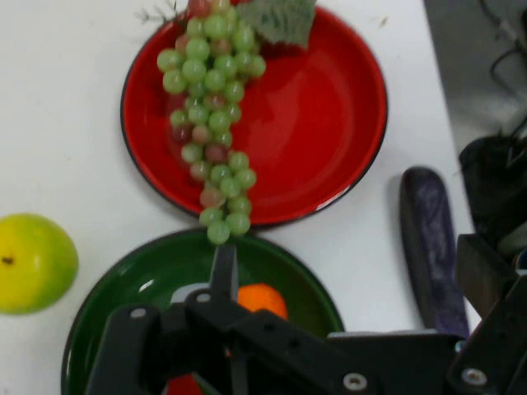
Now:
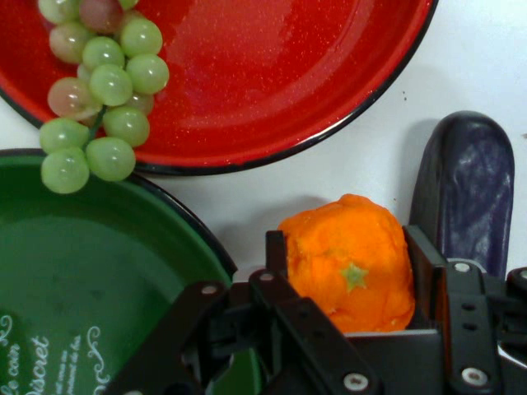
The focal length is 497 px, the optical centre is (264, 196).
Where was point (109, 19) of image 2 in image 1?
[222, 155]
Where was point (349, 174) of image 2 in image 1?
[361, 213]
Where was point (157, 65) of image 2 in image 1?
[250, 173]
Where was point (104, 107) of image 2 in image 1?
[227, 198]
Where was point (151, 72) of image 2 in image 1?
[248, 178]
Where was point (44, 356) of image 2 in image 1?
hidden
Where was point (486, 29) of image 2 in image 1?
[417, 122]
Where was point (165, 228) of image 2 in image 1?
[268, 258]
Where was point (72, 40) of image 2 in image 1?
[201, 169]
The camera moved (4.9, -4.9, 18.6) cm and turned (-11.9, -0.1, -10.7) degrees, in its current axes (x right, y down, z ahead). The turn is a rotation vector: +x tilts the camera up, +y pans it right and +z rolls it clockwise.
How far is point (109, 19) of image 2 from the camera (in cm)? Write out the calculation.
In image 1: (222, 155)
Lens distortion: small
Without the rotation = (222, 155) rotated by (11.9, 0.1, 10.7) degrees = (240, 41)
Shift in x = 240 - 109 = 131 px
Pixels from centre = 240 - 264 = -24 px
Depth = (focal length · move right - pixels from centre · move ahead) / shift = (497 · 4.9 - (-24) · 18.6) / 131 = (2435.3 - (-446.4)) / 131 = 2881.7 / 131 = 22.0 cm
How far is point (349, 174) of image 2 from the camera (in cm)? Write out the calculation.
In image 1: (361, 213)
Lens distortion: small
Without the rotation = (361, 213) rotated by (11.9, 0.1, 10.7) degrees = (368, 128)
Shift in y = 128 - 174 = -46 px
Pixels from centre = 128 - 196 = -68 px
Depth = (focal length · move down - pixels from centre · move ahead) / shift = (497 · (-4.9) - (-68) · 18.6) / (-46) = (-2435.3 - (-1264.8)) / (-46) = -1170.5 / (-46) = 25.4 cm
